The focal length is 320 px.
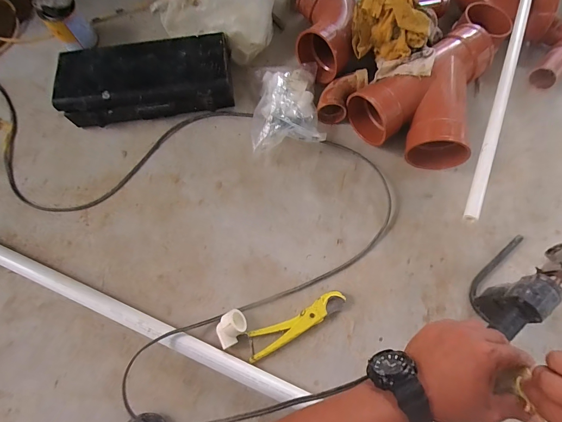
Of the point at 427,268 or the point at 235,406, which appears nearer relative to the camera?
the point at 235,406

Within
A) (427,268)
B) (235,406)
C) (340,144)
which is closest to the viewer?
(235,406)

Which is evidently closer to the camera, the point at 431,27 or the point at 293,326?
the point at 293,326

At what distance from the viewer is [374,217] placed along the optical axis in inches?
25.76

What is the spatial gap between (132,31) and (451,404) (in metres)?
1.01

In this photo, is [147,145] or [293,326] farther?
[147,145]

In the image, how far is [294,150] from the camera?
0.70m

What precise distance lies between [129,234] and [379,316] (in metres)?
0.53

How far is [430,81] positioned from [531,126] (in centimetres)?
29.1

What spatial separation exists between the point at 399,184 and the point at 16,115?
0.94 meters

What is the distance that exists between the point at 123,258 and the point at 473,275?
0.70m

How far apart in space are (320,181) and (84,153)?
53.9 centimetres

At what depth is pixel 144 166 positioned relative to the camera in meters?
0.70

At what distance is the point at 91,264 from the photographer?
2.103ft

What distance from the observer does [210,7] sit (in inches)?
26.99

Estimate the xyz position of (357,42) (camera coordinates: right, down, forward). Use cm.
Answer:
(16.3, -35.7, 67.7)

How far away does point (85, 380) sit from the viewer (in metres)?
0.58

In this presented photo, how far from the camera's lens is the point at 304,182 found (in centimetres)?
68.6

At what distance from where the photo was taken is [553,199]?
0.67m

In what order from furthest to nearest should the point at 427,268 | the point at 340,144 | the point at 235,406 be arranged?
the point at 340,144, the point at 427,268, the point at 235,406

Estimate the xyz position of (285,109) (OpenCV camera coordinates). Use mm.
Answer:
(10, -219, 690)

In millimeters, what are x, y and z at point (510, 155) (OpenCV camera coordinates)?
(501, -121, 698)

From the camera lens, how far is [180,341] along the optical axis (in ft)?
1.82
